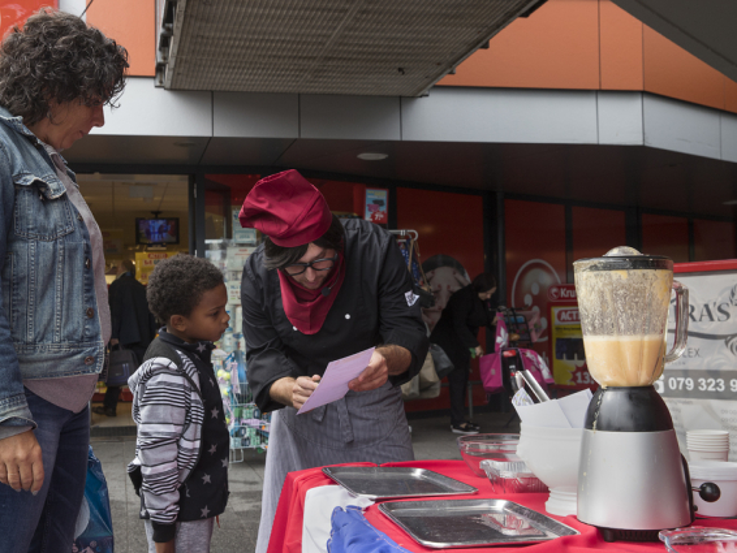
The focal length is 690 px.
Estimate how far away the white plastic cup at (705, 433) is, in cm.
157.8
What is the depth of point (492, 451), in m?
1.682
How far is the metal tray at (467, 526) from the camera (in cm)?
124.3
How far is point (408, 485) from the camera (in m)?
1.585
